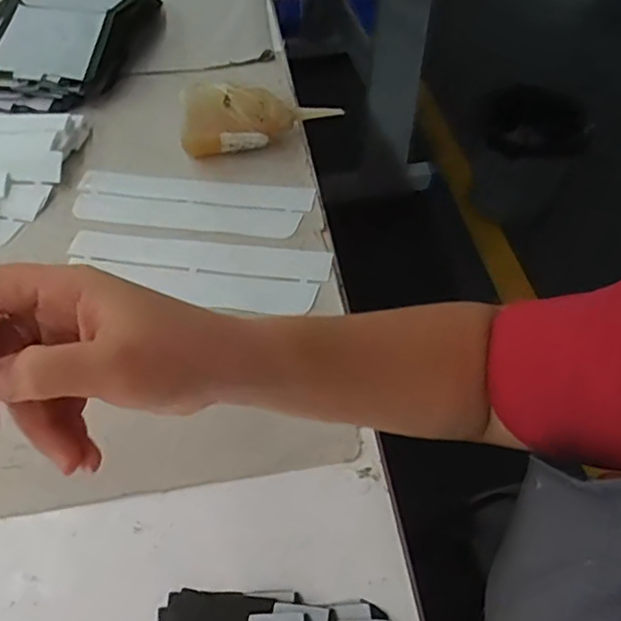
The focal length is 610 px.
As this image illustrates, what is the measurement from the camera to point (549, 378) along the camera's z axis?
1.026ft

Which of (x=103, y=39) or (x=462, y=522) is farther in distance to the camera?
(x=103, y=39)

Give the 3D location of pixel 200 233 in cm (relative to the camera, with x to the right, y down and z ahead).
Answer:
(-10.1, -7.1, 55.4)

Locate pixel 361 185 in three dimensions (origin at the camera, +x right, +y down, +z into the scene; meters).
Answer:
(0.146, -0.356, 1.726)

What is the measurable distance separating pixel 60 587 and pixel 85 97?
52.8 cm

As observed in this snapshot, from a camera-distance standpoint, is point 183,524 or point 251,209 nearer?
point 183,524

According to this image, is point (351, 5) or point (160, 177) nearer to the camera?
point (160, 177)

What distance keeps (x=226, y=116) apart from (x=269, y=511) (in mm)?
383

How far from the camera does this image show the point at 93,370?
0.726ft

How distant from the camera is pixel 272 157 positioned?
0.622m

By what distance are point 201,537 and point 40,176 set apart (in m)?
0.398

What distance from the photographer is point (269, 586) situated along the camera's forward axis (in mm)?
357

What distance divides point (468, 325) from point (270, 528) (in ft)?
0.580

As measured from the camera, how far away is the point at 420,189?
1799 millimetres

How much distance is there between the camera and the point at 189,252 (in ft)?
1.759

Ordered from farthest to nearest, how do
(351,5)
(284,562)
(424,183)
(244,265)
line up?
(351,5) → (424,183) → (244,265) → (284,562)

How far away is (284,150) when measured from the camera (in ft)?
2.045

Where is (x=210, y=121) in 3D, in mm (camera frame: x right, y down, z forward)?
(-99, -185, 595)

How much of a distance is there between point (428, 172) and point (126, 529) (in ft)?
5.233

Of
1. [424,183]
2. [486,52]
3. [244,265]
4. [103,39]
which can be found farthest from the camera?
[424,183]

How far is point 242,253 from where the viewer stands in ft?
1.757

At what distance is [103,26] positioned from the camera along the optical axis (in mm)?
720

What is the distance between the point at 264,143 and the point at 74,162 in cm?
20.2
